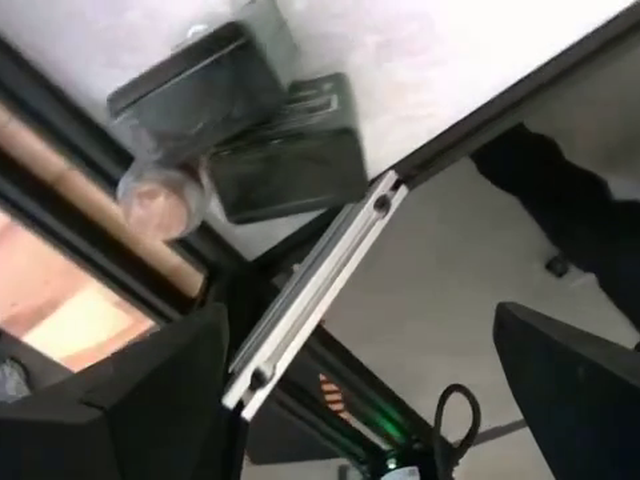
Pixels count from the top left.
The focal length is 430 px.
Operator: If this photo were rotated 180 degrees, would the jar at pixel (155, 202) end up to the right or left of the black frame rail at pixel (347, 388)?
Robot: Right.
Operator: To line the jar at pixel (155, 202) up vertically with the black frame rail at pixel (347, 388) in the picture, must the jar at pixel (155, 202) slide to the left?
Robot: No.
